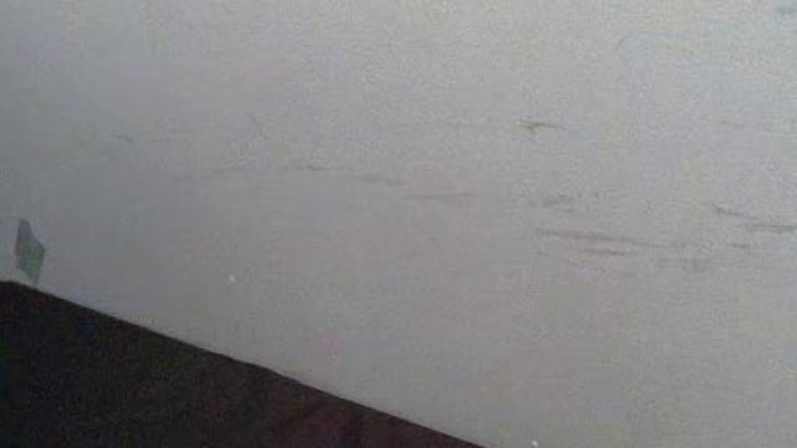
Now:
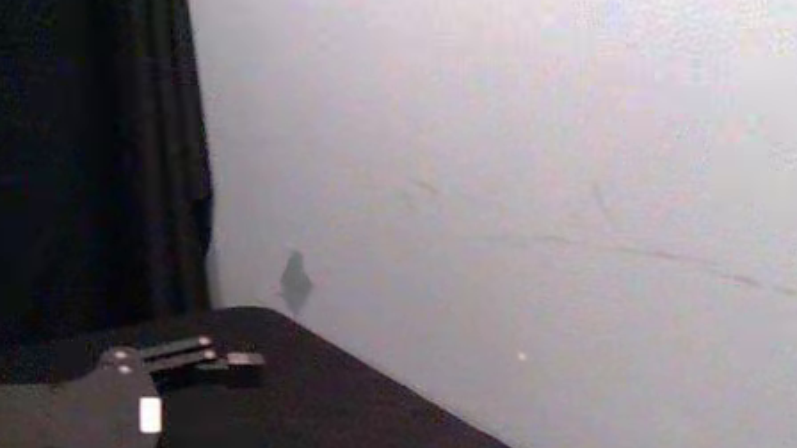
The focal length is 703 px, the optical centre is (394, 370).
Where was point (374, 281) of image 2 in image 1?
[99, 235]
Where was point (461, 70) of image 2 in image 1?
[134, 26]
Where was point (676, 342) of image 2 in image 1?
[337, 239]
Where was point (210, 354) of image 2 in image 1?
out of view
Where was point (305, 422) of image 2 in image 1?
[43, 370]
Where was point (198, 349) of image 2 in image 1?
out of view
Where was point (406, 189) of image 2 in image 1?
[109, 142]
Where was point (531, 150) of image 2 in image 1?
[202, 92]
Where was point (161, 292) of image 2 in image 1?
out of view
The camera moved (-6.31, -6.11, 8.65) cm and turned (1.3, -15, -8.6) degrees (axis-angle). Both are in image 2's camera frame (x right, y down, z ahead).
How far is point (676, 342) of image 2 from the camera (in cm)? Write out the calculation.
In image 1: (337, 239)
Lens distortion: small
Without the rotation = (337, 239) rotated by (-1.3, 15, 8.6) degrees = (541, 260)
Disparity in x = 541 - 676 = -135 px
Pixels from centre = 541 - 394 = 147 px
Depth = (focal length · move right - pixels from centre · move ahead) / disparity = (703 · (-6.31) - 147 · 8.65) / (-135) = (-4435.93 - 1271.55) / (-135) = -5707.48 / (-135) = 42.3 cm
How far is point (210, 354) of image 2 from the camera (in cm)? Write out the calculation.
In image 1: out of view, so can't triangulate
Depth by eye ≈ 34.8 cm
